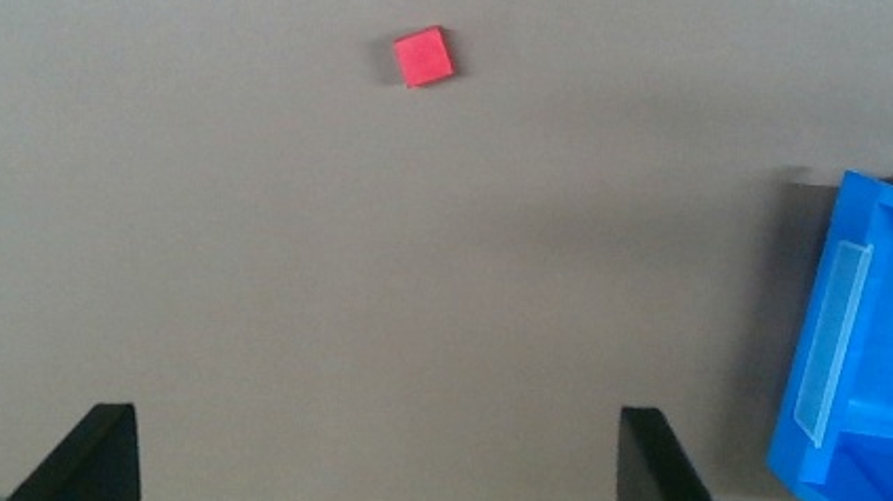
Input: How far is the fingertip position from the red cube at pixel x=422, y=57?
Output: Approximately 441 mm
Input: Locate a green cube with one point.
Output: Not in the image
